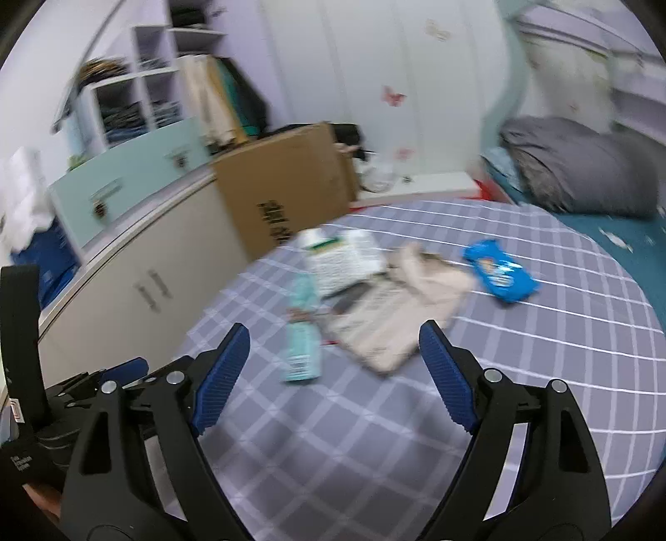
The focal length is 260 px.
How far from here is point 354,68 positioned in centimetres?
114.7

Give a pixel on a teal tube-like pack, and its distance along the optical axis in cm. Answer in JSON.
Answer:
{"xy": [304, 333], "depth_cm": 22.7}

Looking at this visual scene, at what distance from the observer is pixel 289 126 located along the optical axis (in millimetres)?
1320

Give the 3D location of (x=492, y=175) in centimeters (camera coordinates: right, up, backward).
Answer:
(85.6, 44.0, -115.6)

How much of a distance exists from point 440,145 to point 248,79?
119.8 centimetres

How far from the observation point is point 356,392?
0.579 feet

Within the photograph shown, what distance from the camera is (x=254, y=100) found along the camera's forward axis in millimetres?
1132

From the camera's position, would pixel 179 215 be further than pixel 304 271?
Yes

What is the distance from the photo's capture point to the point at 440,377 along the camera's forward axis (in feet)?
0.28

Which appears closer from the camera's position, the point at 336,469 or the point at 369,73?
the point at 336,469

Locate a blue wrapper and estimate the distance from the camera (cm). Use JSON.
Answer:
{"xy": [499, 274], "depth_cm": 22.5}

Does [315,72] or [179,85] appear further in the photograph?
[315,72]

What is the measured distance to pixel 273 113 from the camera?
1.33m

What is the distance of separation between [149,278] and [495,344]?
88.7cm

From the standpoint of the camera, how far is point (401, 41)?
0.99 metres

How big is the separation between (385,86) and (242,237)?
3.634 feet

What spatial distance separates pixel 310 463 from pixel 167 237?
0.86 metres

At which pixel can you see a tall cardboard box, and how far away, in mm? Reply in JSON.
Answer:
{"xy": [291, 187], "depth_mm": 909}

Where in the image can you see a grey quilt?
(582, 166)

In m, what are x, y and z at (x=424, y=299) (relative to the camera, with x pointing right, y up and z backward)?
(0.080, -0.038, -0.218)

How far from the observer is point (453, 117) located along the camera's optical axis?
3.873 ft
